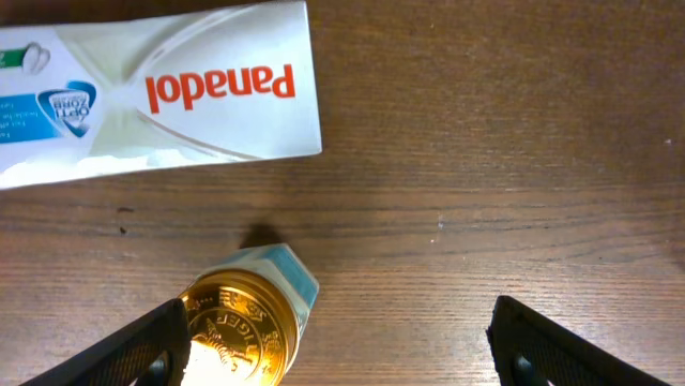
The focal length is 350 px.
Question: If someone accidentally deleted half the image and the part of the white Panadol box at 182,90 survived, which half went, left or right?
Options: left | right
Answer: right

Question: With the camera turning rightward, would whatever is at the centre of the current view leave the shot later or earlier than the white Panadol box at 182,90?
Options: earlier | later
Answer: later

